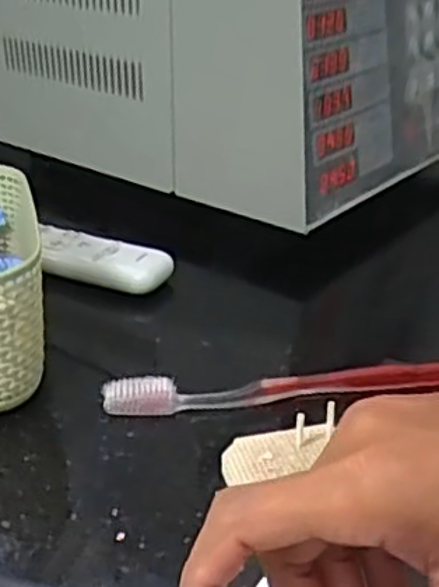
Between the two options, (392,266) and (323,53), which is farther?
(392,266)

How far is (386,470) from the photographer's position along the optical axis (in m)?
0.23

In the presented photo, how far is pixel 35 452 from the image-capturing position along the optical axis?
38.8cm

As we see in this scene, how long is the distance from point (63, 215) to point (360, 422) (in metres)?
0.58

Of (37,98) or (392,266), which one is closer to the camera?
(37,98)

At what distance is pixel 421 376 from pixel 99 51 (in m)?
0.39

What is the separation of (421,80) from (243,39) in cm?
17.2

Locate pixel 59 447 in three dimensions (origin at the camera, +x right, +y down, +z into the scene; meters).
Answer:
(-0.078, 0.075, 0.393)

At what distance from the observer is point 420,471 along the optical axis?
225 millimetres

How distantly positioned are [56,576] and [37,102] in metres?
0.51

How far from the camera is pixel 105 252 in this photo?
23.24 inches

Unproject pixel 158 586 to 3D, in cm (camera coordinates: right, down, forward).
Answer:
(-2.4, 11.5, 31.6)

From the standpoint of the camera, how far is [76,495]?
36.2 centimetres

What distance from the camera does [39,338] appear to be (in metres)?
0.41

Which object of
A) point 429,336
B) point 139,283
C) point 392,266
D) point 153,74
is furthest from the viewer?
point 429,336

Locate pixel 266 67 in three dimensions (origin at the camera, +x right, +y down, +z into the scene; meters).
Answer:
(0.039, -0.188, 0.691)

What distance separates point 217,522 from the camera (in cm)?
23.7

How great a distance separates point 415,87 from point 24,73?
344 mm

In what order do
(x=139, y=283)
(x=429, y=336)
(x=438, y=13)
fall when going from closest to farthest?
(x=139, y=283) < (x=438, y=13) < (x=429, y=336)

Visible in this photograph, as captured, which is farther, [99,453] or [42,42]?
[42,42]

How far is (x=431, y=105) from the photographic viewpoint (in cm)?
73.8

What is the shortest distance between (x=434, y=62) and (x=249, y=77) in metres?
0.17

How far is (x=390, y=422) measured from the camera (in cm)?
24.2
